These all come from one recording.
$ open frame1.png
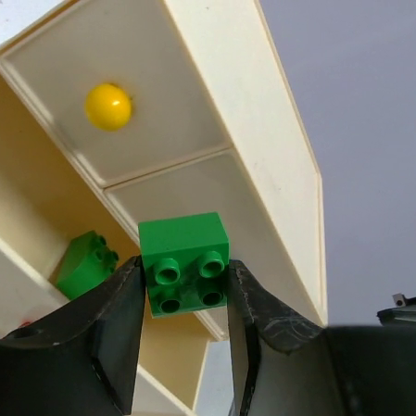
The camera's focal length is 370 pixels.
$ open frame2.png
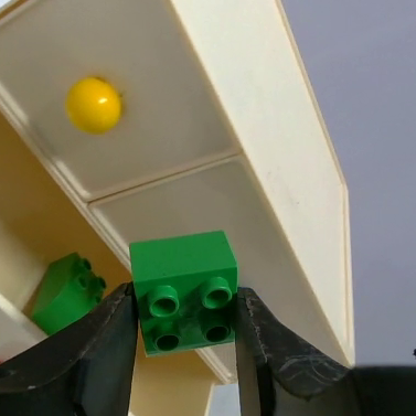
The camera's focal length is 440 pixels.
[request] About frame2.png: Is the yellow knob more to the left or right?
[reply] Left
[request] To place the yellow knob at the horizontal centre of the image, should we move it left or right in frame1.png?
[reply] Right
